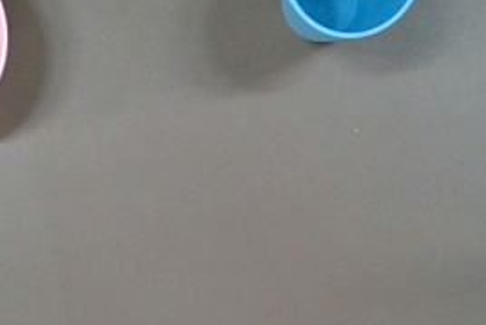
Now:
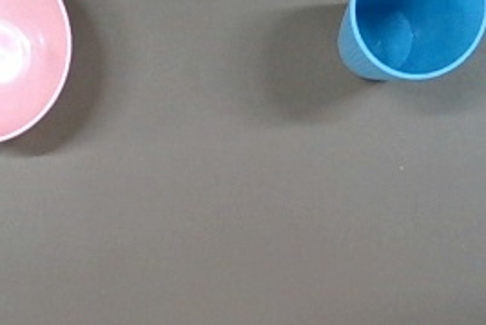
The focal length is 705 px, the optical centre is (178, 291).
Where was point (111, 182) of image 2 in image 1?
[64, 166]
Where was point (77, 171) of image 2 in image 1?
[28, 158]
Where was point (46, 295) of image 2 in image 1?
[8, 284]
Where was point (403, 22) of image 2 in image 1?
out of view
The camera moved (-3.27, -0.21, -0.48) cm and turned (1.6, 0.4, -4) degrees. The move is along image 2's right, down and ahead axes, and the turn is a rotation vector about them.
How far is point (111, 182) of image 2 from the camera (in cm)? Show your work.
In image 1: (64, 166)
Lens distortion: small
Without the rotation = (64, 166) rotated by (-1.6, -0.4, 4) degrees = (68, 178)
Shift in x = 68 − 111 = -43 px
Pixels from centre = 68 − 178 = -110 px
Depth = (focal length × move right − pixels from centre × move ahead) / shift = (705 × (-3.27) − (-110) × (-0.48)) / (-43) = (-2305.35 − 52.8) / (-43) = -2358.15 / (-43) = 54.8 cm
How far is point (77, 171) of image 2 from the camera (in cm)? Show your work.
In image 1: (28, 158)
Lens distortion: small
Without the rotation = (28, 158) rotated by (-1.6, -0.4, 4) degrees = (33, 168)
Shift in x = 33 − 77 = -44 px
Pixels from centre = 33 − 178 = -145 px
Depth = (focal length × move right − pixels from centre × move ahead) / shift = (705 × (-3.27) − (-145) × (-0.48)) / (-44) = (-2305.35 − 69.6) / (-44) = -2374.95 / (-44) = 54.0 cm
